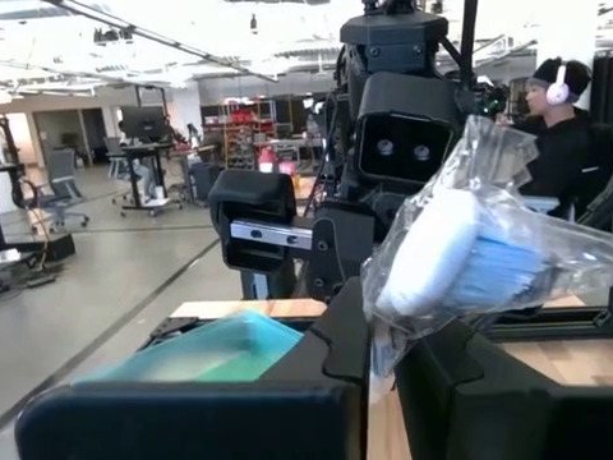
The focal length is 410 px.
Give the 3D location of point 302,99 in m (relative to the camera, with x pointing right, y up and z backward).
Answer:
(-0.045, 1.611, -5.130)

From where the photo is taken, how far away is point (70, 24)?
4.900 m

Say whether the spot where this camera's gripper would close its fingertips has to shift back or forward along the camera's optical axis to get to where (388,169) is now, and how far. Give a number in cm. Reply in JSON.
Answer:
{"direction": "forward", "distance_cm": 10.6}

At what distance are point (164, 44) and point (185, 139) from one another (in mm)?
1138

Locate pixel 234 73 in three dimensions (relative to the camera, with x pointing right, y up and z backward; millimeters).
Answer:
(-873, 1917, -5172)

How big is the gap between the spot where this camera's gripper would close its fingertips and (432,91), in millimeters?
133

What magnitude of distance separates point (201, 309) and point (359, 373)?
80.7 centimetres

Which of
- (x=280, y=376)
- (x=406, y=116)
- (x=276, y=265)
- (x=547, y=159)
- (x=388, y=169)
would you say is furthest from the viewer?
(x=547, y=159)

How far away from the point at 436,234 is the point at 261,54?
5365mm

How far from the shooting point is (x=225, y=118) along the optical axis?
5.311 meters

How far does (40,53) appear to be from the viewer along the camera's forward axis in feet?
16.291

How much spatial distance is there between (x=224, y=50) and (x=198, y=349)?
16.408 feet

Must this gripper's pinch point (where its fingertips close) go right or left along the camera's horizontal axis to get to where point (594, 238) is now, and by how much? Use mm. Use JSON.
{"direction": "right", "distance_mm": 31}

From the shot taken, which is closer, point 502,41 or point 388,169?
point 388,169

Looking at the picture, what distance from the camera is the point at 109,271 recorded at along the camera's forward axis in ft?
12.984

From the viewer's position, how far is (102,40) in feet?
16.307

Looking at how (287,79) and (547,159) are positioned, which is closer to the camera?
(547,159)

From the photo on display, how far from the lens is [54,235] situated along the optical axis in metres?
4.619

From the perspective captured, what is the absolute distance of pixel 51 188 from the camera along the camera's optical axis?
209.93 inches

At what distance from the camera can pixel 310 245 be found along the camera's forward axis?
0.695 ft

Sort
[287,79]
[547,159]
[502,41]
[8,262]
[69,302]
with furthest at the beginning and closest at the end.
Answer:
[287,79], [502,41], [8,262], [69,302], [547,159]

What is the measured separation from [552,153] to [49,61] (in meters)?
5.443

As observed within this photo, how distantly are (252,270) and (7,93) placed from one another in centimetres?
606.5

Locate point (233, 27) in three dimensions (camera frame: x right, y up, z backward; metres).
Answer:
(-0.844, 2.355, -4.903)

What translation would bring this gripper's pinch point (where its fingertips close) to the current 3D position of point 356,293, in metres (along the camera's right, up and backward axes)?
(-0.008, 0.006, 0.015)

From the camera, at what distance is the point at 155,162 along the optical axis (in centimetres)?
581.4
